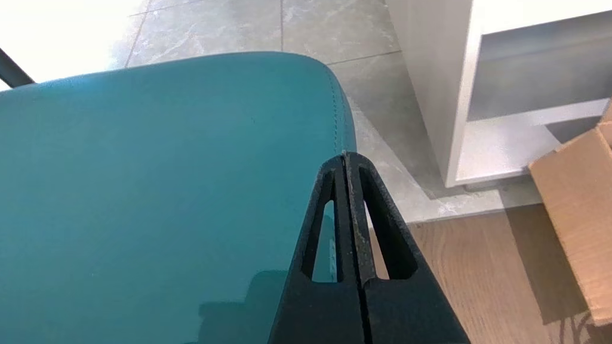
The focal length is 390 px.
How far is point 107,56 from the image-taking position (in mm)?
1539

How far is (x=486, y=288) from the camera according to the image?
715 millimetres

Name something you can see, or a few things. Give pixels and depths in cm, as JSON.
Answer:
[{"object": "cardboard box", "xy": [605, 202], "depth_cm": 57.6}]

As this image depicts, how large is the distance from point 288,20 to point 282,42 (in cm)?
13.1

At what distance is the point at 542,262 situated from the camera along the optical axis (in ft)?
2.358

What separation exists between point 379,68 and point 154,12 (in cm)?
107.8

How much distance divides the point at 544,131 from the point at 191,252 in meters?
0.783

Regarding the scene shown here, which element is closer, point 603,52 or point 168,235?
point 168,235

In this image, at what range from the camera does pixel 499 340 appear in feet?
2.161

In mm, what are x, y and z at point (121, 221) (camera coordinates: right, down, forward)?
(-102, 27, 213)

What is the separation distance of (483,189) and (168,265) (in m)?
0.787

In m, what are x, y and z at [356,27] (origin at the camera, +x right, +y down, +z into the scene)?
(0.173, -0.490, 1.308)

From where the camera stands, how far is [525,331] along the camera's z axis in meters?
0.657

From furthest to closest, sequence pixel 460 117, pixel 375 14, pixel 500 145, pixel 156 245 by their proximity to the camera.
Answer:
pixel 375 14
pixel 500 145
pixel 460 117
pixel 156 245

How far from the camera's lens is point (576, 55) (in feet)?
2.802

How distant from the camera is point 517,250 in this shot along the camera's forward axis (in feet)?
2.442

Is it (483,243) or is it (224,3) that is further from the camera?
(224,3)

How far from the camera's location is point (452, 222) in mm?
810
